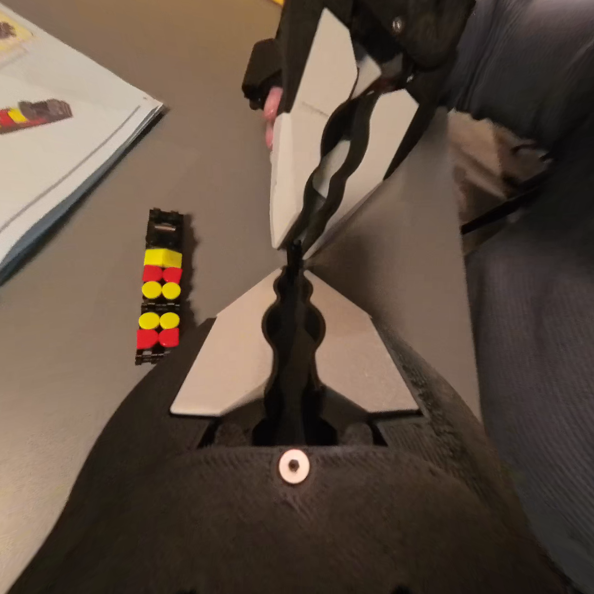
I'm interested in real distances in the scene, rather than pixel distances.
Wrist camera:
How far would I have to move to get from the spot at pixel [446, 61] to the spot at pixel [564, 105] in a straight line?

19.5 cm.

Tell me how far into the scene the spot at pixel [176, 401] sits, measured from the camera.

6.6 cm.

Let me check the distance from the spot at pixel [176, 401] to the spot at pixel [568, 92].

37.6 cm.

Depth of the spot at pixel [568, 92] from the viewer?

22.0 cm.

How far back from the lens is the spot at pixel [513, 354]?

19.5 cm.

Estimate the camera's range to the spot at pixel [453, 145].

183.6 cm.

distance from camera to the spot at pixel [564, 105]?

22.6 cm.

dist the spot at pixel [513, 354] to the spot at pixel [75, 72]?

34.0 cm.

